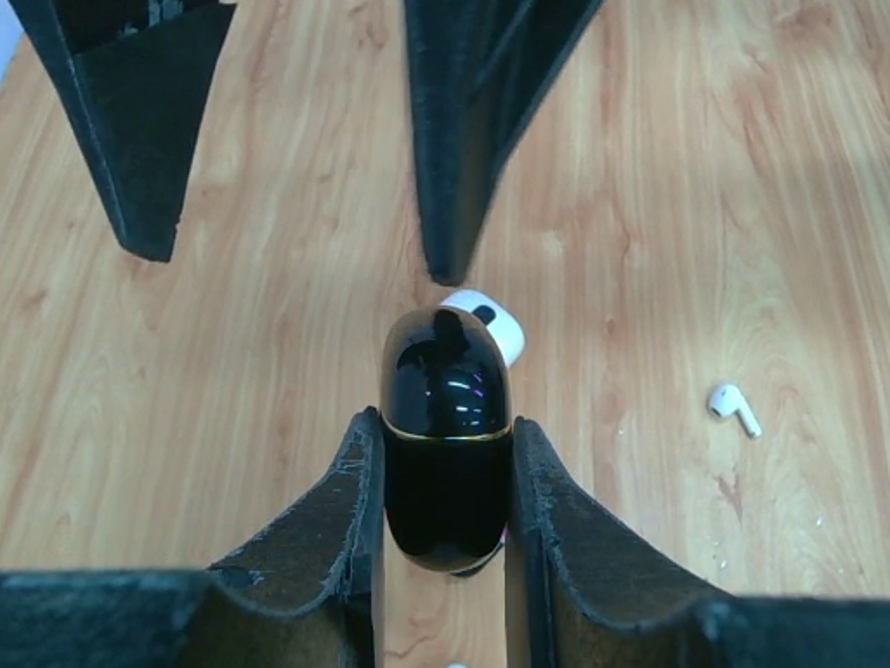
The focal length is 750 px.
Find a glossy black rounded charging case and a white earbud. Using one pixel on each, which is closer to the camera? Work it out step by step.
Glossy black rounded charging case: pixel (446, 398), depth ≈ 12.3 cm
White earbud: pixel (727, 399), depth ≈ 39.8 cm
Depths: 12.3 < 39.8
Closer: glossy black rounded charging case
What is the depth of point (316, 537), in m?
0.091
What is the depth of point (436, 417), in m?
0.122
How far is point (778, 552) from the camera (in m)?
0.370
